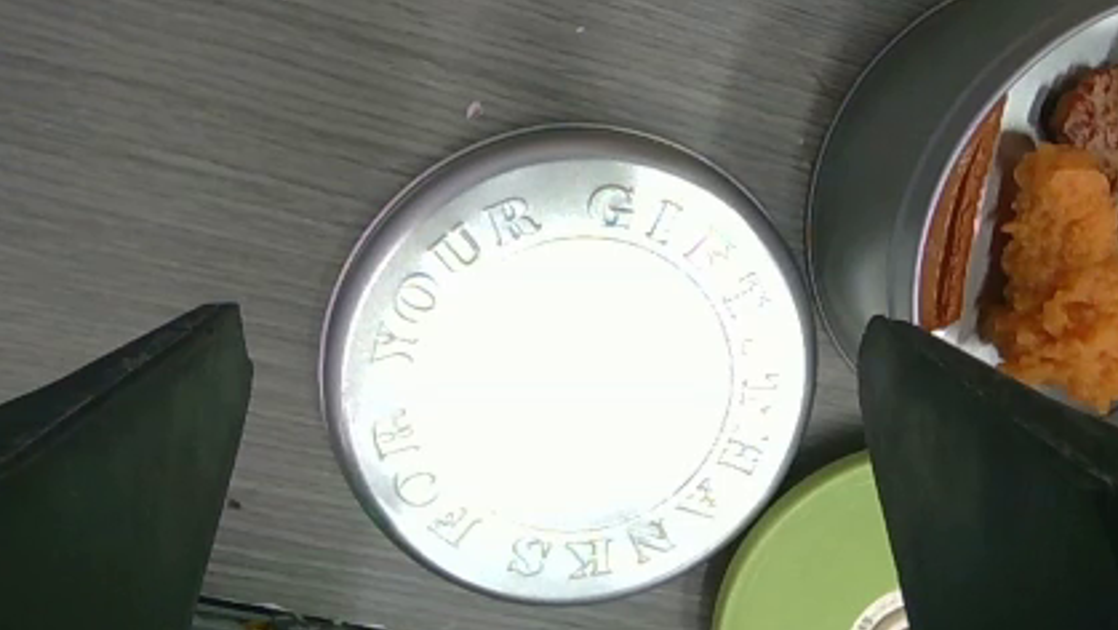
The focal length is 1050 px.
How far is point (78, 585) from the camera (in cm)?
9.6
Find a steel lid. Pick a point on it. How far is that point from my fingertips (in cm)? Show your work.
Where the fingertips would meet: at (550, 332), depth ≈ 14.9 cm
Steel lid: at (569, 335), depth ≈ 27.1 cm
Forward = object depth − fingertip depth = 27.1 − 14.9 = 12.2 cm
Right of the fingertips ≈ 0.3 cm
Down from the fingertips ≈ 1.5 cm
Total distance = √(forward² + right² + down²) = √(12.2² + 0.3² + 1.5²) = 12.3 cm
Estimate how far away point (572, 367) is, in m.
0.273
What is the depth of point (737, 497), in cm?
28.9
